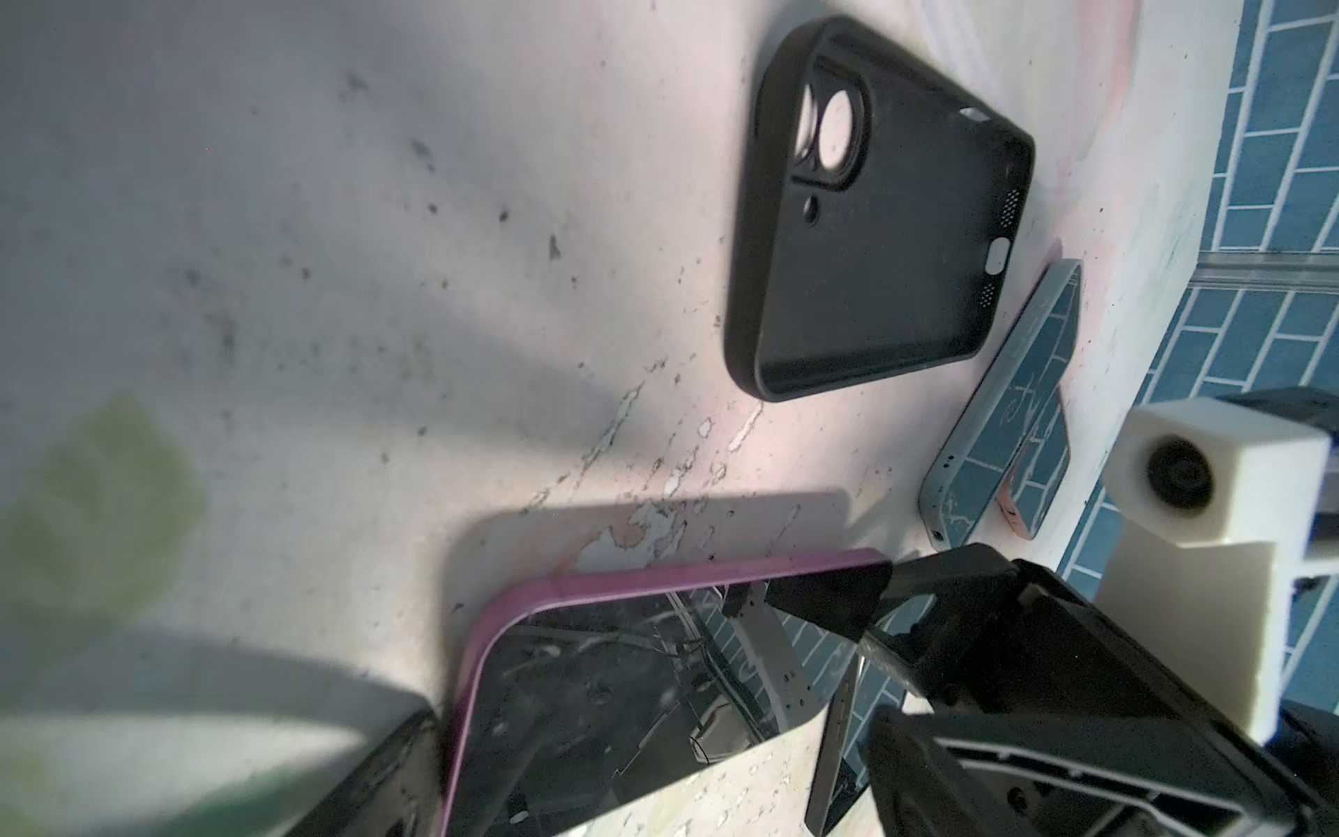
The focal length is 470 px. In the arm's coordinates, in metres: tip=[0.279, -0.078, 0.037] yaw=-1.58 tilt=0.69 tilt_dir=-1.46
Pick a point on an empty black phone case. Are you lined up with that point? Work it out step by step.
Empty black phone case: at (869, 217)
Where the gripper would land if lowered straight down: (591, 664)
Error right in the picture ≈ 0.098 m
Error up in the picture ≈ 0.091 m
Picture right, in the arm's axes = (cos(yaw), sin(yaw)) = (cos(-1.58), sin(-1.58)) = (-0.009, -1.000)
Picture up, in the arm's axes = (-sin(yaw), cos(yaw)) = (1.000, -0.009)
Move = error right × picture right + error up × picture up = 0.098 × (-0.009, -1.000) + 0.091 × (1.000, -0.009) = (0.090, -0.099) m
Goal = tip + move = (0.279, -0.078) + (0.090, -0.099) = (0.369, -0.177) m
Length of the move = √(0.090² + (-0.099)²) = 0.134 m
Lined up (within 0.02 m)? 0.134 ≥ 0.02, so no
